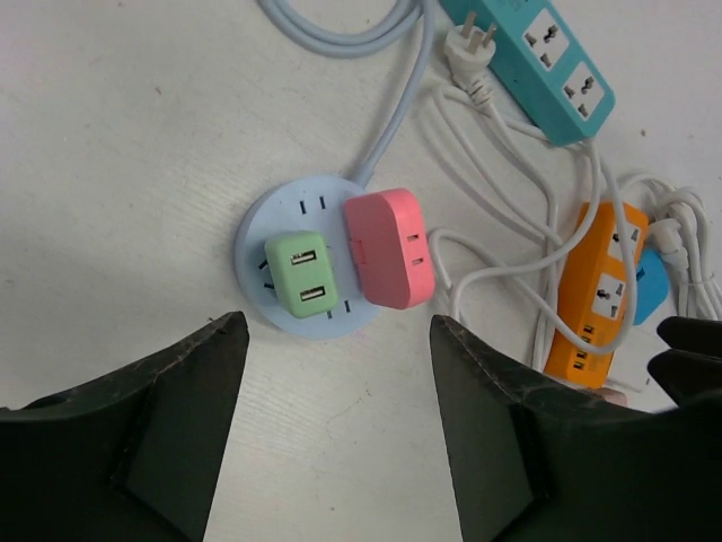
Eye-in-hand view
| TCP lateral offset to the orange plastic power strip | right: 8.0 inches |
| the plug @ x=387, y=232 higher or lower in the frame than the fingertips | higher |
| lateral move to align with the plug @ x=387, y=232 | right: 0.9 inches |
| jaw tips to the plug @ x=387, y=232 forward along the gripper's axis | 3.3 inches |
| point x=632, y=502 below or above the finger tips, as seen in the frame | below |
